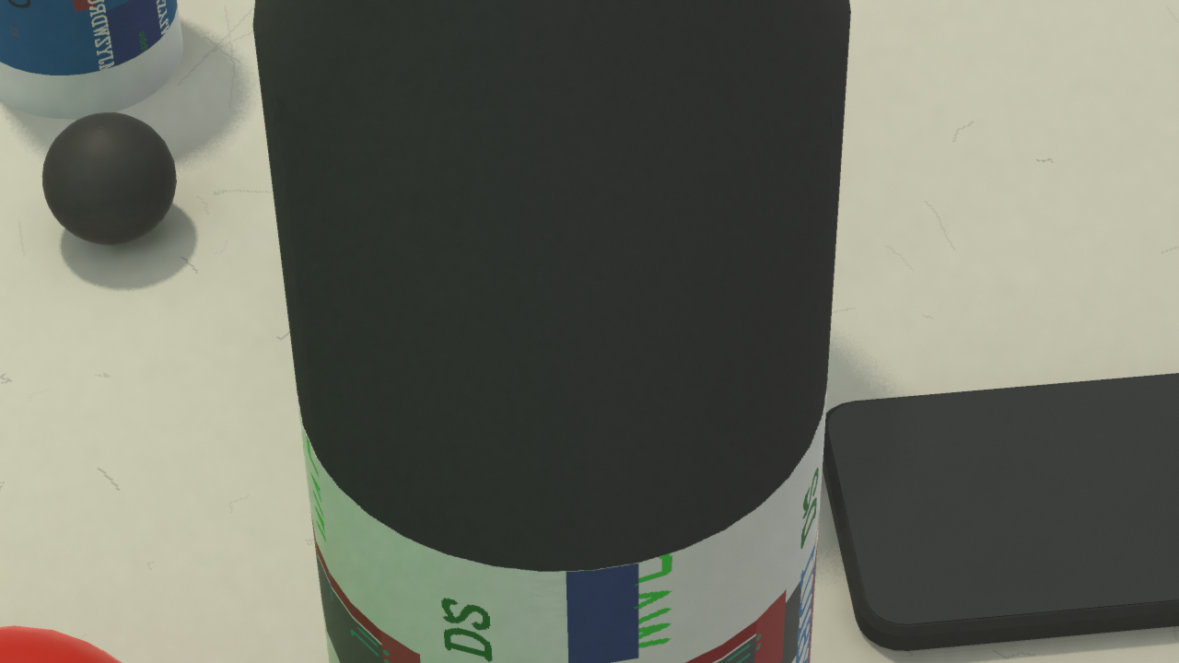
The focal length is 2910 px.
Tell me which of point 644,528 and the ball at pixel 109,179 is more distant from the lens. Answer in a sentence.
Answer:
The ball at pixel 109,179 is further.
What's the range from the camera to point 1158,589? In metres, please. Answer in a sentence.
Answer:
The camera is 0.640 meters from point 1158,589.
Straight-line distance, the ball at pixel 109,179 to point 1069,104? In metres, please. Tell me briefly.
Answer:
Roughly 0.252 meters.
How far from the camera would you say point 935,482 is? In metres, please. Tell me briefly.
Answer:
Roughly 0.663 meters.
If I drew a straight line from point 935,482 to point 1174,376, how long would it be? In metres, please. Answer in a sentence.
Answer:
My estimate is 0.068 meters.
Under 0.34 meters from the camera, point 48,477?
Answer:
no
what depth is point 855,120 at
In metres, please. Answer in a sentence.
Answer:
It's about 0.765 meters away.
How far apart, point to point, are point 644,528 and point 1158,589? In metres, please. Tell me briefly.
Answer:
roughly 0.225 meters
